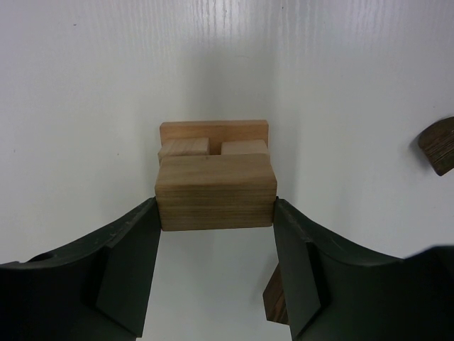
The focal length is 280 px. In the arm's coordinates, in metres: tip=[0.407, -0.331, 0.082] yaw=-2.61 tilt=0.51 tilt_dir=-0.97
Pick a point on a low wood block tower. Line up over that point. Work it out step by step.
Low wood block tower: at (213, 131)
Going straight down, the gripper lands at: (217, 205)
Error right in the picture ≈ -0.005 m
Error up in the picture ≈ 0.029 m
Picture right, in the arm's axes = (cos(yaw), sin(yaw)) = (cos(-2.61), sin(-2.61)) = (-0.862, -0.507)
Picture up, in the arm's axes = (-sin(yaw), cos(yaw)) = (0.507, -0.862)
Move = error right × picture right + error up × picture up = -0.005 × (-0.862, -0.507) + 0.029 × (0.507, -0.862) = (0.019, -0.022) m
Goal = tip + move = (0.407, -0.331) + (0.019, -0.022) = (0.426, -0.353) m
Distance to move = √(0.019² + (-0.022)²) = 0.029 m
Lined up before the move (within 0.02 m)? 0.029 ≥ 0.02, so no
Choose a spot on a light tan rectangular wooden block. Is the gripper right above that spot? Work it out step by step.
Light tan rectangular wooden block: at (214, 194)
Going straight down, the gripper lands at: (217, 205)
Error right in the picture ≈ -0.001 m
Error up in the picture ≈ 0.011 m
Picture right, in the arm's axes = (cos(yaw), sin(yaw)) = (cos(-2.61), sin(-2.61)) = (-0.862, -0.507)
Picture up, in the arm's axes = (-sin(yaw), cos(yaw)) = (0.507, -0.862)
Move = error right × picture right + error up × picture up = -0.001 × (-0.862, -0.507) + 0.011 × (0.507, -0.862) = (0.006, -0.009) m
Goal = tip + move = (0.407, -0.331) + (0.006, -0.009) = (0.413, -0.340) m
Distance to move = √(0.006² + (-0.009)²) = 0.011 m
Lined up (within 0.02 m)? 0.011 < 0.02, so yes
